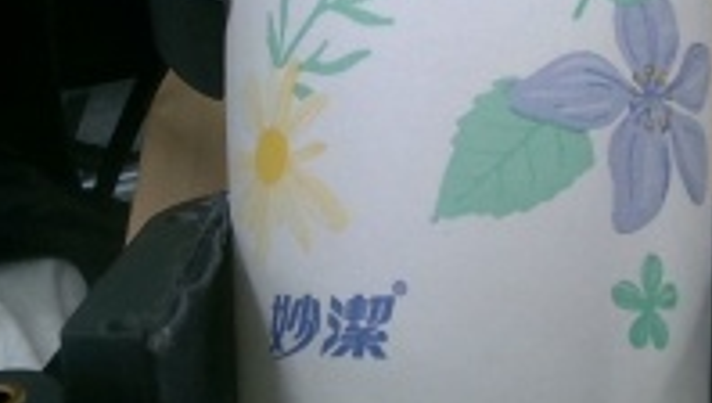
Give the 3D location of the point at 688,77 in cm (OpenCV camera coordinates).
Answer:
(3.1, -1.2, 7.2)

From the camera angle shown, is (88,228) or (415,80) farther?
(88,228)

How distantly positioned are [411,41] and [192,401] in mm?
38

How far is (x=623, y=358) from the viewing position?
70mm

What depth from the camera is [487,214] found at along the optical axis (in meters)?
0.068

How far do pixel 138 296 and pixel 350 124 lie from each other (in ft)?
0.081

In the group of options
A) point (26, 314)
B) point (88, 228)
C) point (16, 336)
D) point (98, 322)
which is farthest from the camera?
point (88, 228)

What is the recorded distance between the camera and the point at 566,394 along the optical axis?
0.068 m

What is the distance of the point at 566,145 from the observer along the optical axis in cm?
6.8

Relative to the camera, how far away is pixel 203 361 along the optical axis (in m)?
0.075

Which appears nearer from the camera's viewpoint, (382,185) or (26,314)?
(382,185)

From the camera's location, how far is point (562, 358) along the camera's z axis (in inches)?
2.69

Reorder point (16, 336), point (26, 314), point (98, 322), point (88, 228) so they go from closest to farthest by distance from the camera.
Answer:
point (98, 322)
point (16, 336)
point (26, 314)
point (88, 228)

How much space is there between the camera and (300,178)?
0.241 feet

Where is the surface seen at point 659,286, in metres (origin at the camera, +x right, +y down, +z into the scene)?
(0.028, 0.008, 0.072)

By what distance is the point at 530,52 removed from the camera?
0.067 m

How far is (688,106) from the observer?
0.072 metres

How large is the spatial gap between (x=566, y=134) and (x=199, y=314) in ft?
0.123

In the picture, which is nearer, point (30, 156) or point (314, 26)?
point (314, 26)

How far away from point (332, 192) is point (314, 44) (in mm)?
13

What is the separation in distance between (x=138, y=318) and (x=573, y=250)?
3.8cm

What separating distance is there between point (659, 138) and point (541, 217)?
0.014 meters

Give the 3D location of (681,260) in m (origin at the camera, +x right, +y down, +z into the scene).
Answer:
(0.031, 0.006, 0.073)
